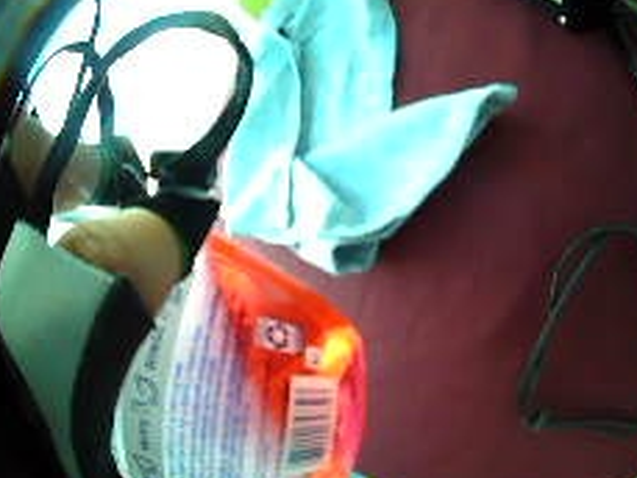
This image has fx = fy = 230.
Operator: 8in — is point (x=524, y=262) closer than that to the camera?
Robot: Yes.
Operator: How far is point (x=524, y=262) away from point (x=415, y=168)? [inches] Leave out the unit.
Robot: 3.3
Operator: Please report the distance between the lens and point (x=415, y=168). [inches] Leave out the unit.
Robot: 4.8
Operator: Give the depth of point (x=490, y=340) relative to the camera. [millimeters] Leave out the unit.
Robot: 96
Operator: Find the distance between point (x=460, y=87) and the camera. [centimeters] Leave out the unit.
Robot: 10.6
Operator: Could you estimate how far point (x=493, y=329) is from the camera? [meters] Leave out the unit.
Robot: 0.095
